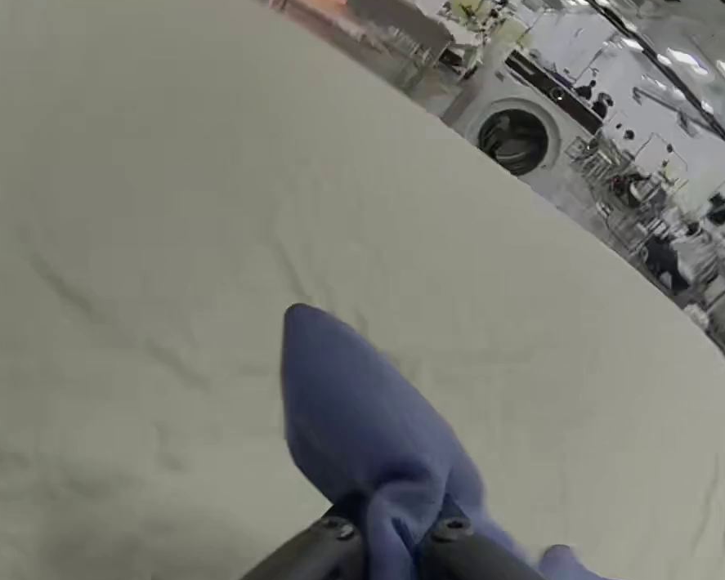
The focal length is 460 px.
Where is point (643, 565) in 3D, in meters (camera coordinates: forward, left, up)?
(0.331, -0.261, -0.263)

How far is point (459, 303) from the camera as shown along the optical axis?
19.13 inches

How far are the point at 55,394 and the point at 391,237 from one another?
0.38 metres

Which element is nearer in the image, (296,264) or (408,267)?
(296,264)

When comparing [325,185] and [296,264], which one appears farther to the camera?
[325,185]

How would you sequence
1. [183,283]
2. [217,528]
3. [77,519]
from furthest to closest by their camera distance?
[183,283] > [217,528] > [77,519]

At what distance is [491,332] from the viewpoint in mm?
480

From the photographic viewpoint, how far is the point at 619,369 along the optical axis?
0.60 metres

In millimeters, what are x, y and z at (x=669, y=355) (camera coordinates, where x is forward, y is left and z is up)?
(785, -613, -132)

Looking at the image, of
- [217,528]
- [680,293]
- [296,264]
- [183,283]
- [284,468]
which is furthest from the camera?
[680,293]

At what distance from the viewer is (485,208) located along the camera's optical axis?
0.76m

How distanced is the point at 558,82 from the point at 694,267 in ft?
13.02

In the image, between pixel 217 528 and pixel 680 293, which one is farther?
pixel 680 293

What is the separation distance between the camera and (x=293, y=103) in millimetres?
638

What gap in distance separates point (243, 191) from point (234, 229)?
0.06m

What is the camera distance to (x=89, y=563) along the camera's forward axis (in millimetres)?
165

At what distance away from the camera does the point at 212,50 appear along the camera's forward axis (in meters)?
0.63

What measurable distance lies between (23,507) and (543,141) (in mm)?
2374

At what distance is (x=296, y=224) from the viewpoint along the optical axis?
0.43 m

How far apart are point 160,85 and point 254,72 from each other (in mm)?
209

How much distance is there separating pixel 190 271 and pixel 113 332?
0.08m

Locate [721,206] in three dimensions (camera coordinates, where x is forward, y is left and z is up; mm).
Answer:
(4091, -3992, 967)

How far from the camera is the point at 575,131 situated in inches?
78.24
